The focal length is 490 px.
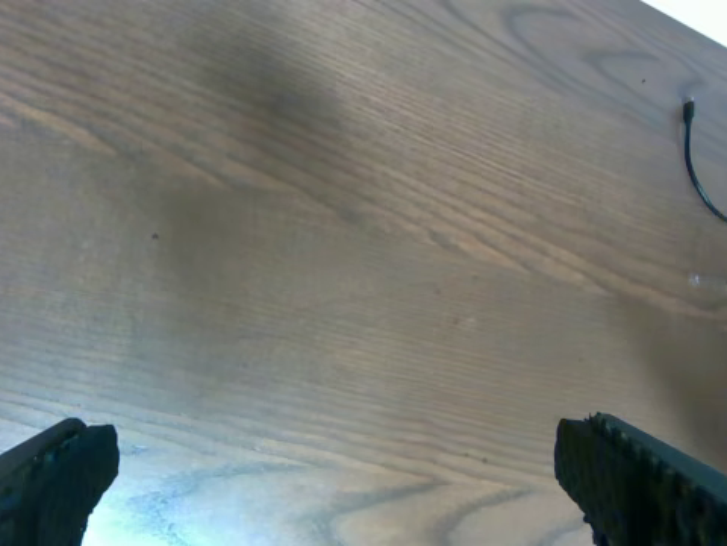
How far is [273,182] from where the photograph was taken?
35.9 centimetres

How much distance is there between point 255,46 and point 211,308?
0.663 ft

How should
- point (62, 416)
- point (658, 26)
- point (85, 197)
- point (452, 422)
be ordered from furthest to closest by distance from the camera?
point (658, 26) → point (452, 422) → point (85, 197) → point (62, 416)

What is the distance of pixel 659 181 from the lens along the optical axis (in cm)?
52.6

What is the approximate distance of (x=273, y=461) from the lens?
329mm

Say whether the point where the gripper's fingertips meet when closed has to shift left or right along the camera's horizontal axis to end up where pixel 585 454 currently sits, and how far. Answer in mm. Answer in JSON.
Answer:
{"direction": "right", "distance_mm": 46}

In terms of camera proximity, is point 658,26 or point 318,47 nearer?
point 318,47

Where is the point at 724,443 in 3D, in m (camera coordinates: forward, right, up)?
(0.503, 0.359, -0.170)

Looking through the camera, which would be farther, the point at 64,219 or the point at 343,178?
the point at 343,178

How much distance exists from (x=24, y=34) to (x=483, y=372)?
40.9 centimetres

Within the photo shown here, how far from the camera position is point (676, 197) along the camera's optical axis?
1.747 ft

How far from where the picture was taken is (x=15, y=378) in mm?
278

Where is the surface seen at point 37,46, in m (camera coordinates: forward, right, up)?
(0.310, -0.215, 0.149)

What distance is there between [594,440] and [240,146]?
32.0 centimetres

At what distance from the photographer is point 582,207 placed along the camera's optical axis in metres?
0.48

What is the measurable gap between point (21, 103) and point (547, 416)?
0.46 m

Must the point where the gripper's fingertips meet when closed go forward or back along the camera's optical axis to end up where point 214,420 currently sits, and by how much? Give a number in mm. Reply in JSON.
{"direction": "forward", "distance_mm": 223}

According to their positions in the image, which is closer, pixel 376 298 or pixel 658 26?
pixel 376 298

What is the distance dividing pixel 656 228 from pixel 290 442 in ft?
1.39

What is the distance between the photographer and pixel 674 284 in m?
0.51

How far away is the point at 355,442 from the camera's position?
354 millimetres

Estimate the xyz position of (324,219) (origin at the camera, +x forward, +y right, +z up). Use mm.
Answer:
(371, -30, 40)

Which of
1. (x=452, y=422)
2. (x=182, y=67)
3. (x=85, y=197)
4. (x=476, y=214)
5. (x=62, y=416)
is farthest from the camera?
(x=476, y=214)

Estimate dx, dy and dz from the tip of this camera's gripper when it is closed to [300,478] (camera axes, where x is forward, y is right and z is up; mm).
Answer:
(240, -38, -107)

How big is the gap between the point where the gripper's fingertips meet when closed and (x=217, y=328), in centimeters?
25.1

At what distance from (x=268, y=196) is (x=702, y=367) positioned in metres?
0.46

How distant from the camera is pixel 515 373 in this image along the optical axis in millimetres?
418
